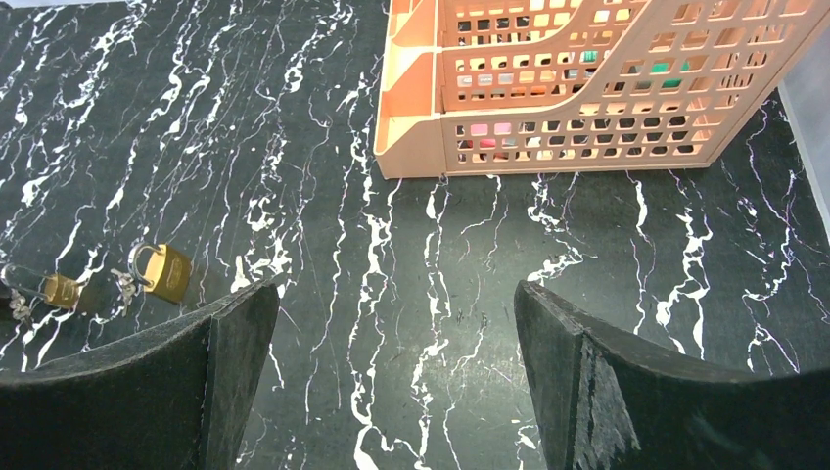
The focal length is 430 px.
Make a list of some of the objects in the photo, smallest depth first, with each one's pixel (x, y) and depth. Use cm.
1. brass padlock: [166, 275], 40.0 cm
2. brass padlock: [57, 290], 41.7 cm
3. orange plastic basket: [469, 86], 43.6 cm

